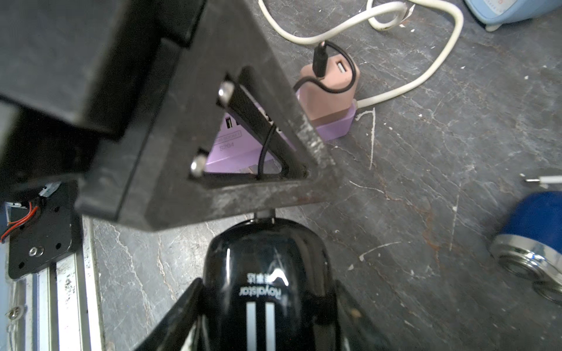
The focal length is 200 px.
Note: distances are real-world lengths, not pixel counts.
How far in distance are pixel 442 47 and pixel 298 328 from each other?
12.50 inches

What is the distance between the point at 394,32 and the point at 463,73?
0.298ft

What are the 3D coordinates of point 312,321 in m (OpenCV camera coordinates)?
(0.015, 0.049, 0.072)

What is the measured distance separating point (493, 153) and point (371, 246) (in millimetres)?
147

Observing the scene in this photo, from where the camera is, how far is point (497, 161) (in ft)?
0.609

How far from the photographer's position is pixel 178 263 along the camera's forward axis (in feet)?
0.627

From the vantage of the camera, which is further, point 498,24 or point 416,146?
point 498,24

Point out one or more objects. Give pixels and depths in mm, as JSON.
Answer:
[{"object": "black shaver", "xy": [264, 274], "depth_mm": 72}]

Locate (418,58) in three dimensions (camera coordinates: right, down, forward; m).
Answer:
(0.175, -0.129, 0.232)

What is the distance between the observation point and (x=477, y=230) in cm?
17.0

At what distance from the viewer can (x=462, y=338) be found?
149 mm

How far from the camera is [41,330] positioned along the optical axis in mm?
188

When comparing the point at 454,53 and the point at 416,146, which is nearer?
the point at 416,146

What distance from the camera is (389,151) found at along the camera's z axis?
0.201 meters

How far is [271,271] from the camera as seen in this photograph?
0.072 meters

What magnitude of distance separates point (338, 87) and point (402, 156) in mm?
105

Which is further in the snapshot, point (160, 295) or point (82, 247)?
point (82, 247)

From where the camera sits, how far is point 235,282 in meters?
0.073
